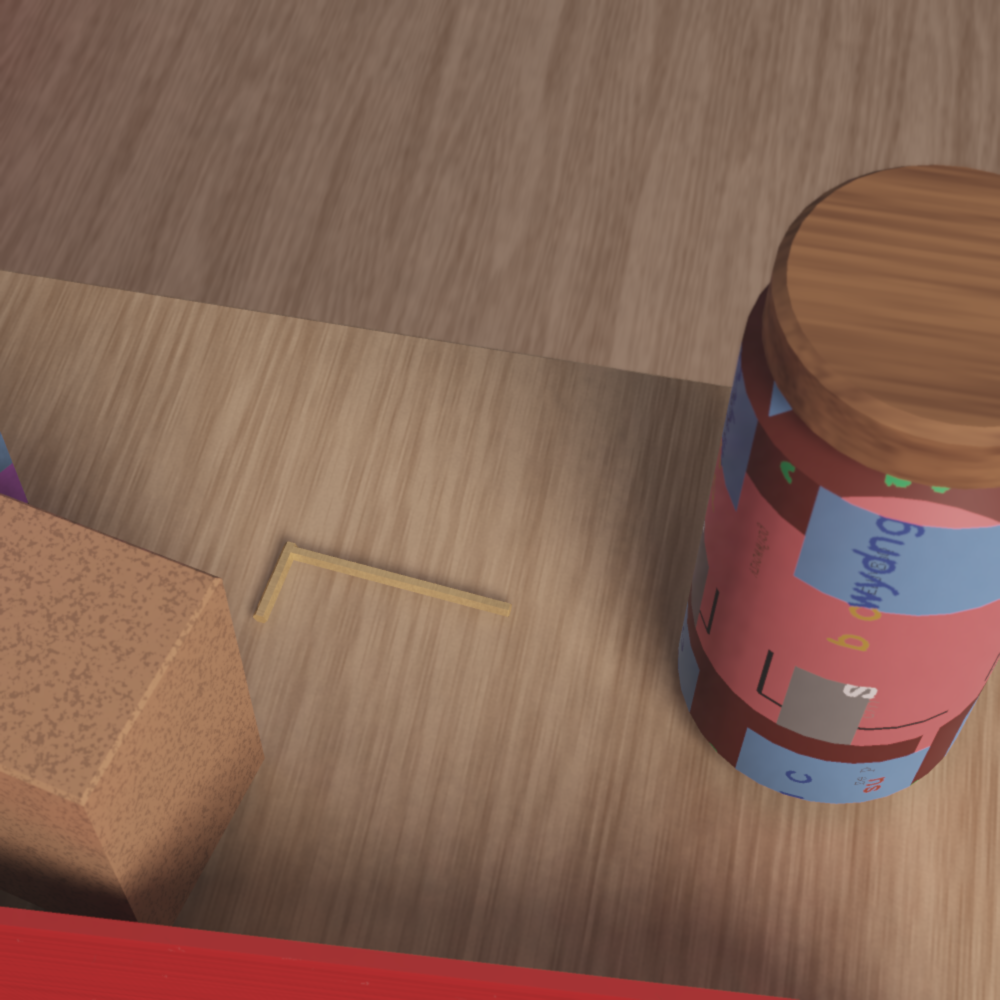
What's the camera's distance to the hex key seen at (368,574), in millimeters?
377 mm
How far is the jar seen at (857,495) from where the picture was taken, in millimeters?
260 mm
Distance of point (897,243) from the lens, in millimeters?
264 mm
